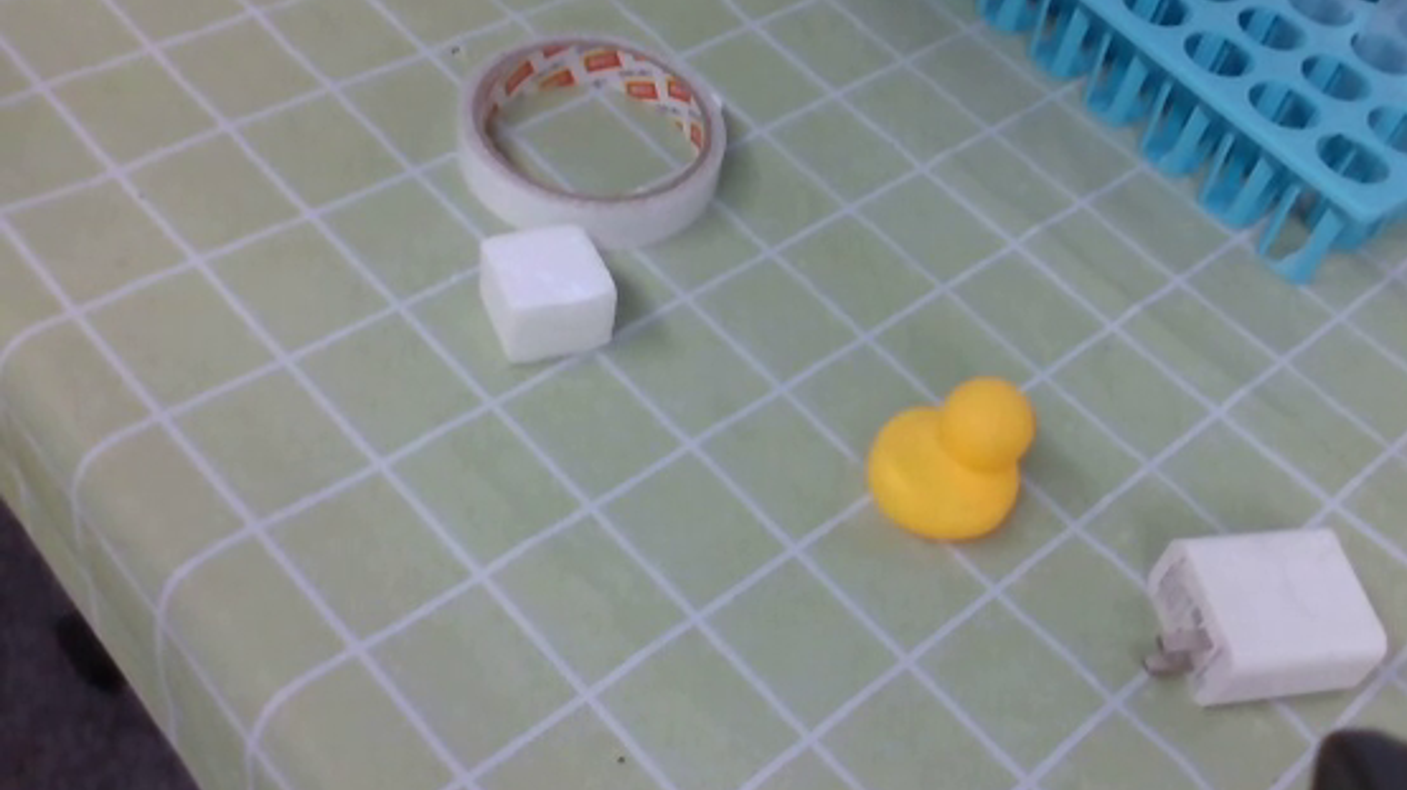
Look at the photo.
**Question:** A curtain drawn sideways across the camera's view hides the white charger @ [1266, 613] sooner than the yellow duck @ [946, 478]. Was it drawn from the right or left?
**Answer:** right

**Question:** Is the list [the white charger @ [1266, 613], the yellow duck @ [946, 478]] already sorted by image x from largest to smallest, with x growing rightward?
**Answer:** yes

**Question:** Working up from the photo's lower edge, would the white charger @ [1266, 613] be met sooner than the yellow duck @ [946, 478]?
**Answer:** yes

